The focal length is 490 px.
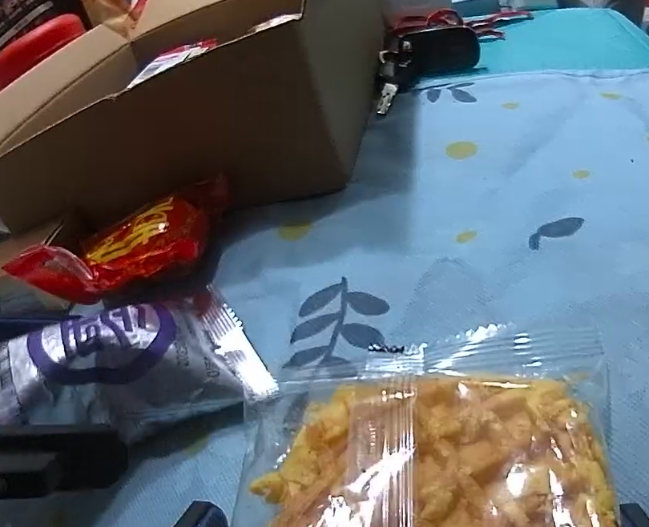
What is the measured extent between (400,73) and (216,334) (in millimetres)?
245

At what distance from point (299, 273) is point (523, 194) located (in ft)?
0.329

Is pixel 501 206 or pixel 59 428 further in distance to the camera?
pixel 501 206

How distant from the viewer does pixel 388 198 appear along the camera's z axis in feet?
0.734

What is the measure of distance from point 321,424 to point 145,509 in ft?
0.251

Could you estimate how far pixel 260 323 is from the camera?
18.8cm

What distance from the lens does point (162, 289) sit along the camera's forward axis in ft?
0.733

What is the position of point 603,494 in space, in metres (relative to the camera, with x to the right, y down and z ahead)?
(0.057, 0.046, 0.082)

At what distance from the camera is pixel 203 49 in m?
0.394

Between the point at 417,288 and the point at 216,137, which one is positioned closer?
the point at 417,288

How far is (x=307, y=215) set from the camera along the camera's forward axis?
23.3 cm

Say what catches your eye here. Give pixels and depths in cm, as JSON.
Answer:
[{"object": "box", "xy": [170, 138], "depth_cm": 22.5}, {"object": "silver packet", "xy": [105, 364], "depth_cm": 14.4}]

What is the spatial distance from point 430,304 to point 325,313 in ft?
0.127

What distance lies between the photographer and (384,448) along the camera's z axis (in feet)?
0.340

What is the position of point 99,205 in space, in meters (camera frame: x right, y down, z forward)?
(-0.127, -0.037, 0.259)

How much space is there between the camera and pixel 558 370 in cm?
12.9

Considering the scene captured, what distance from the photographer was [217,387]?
15.4 centimetres

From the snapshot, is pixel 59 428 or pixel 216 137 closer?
pixel 59 428
